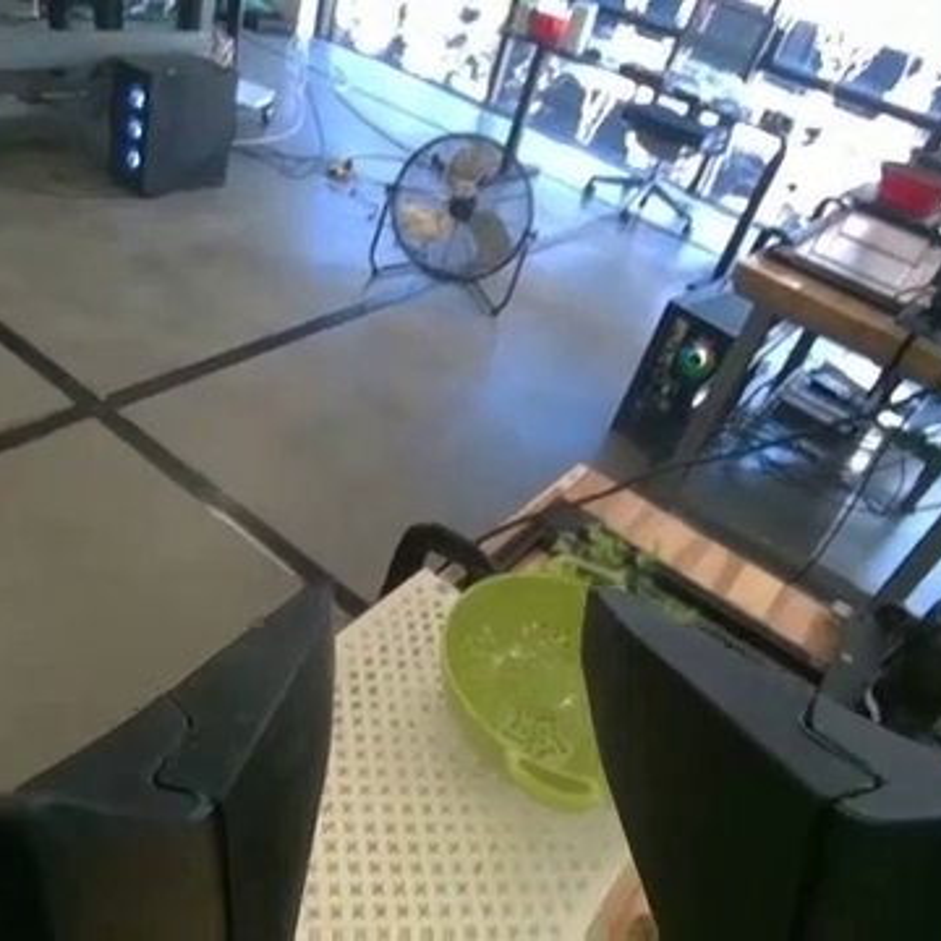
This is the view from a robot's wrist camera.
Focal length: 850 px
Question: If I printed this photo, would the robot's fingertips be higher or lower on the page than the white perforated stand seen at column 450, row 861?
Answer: higher

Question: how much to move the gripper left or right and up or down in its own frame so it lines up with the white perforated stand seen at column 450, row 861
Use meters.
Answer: 0.018 m right; 0.286 m down

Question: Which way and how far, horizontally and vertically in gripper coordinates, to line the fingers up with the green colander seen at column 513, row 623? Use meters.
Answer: 0.064 m right; 0.216 m down

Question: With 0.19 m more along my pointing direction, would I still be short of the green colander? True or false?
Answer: true

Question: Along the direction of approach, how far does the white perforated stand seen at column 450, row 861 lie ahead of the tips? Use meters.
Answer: about 0.252 m

